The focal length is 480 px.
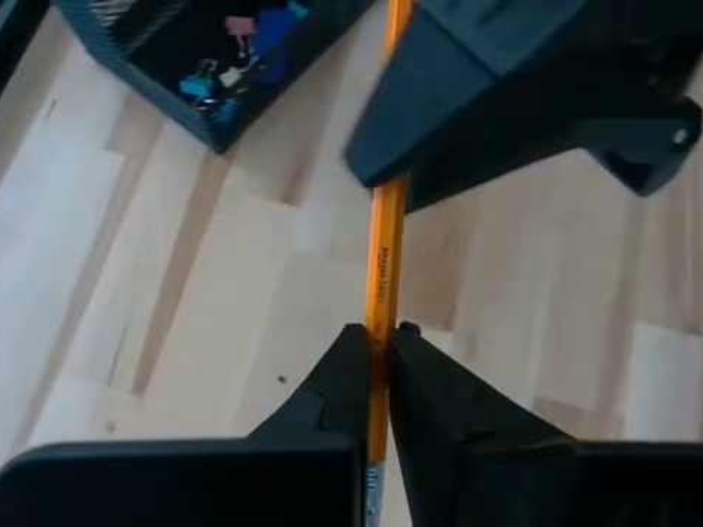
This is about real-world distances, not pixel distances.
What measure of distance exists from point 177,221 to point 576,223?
8.12 inches

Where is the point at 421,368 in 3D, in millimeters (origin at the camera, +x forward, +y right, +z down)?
(83, 12, 18)

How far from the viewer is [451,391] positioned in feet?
0.240

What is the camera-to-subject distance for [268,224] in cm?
24.3

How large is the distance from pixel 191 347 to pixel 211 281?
0.108ft

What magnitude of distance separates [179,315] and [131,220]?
5.7 cm

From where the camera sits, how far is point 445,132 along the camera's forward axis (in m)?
0.087

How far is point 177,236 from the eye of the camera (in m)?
0.239

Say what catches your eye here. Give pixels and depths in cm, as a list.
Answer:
- orange pencil (384, 264): 9.9 cm

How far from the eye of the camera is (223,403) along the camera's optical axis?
0.216 m

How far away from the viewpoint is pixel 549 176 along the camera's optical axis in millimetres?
256

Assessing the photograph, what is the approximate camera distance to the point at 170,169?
250mm

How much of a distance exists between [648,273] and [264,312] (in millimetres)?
194

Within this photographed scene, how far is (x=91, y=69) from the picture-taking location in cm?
26.6

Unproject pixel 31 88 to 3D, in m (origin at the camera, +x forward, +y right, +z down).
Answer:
(0.262, -0.179, -0.098)

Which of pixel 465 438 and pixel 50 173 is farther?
pixel 50 173

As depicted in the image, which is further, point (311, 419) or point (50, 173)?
point (50, 173)

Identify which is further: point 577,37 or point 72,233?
point 72,233
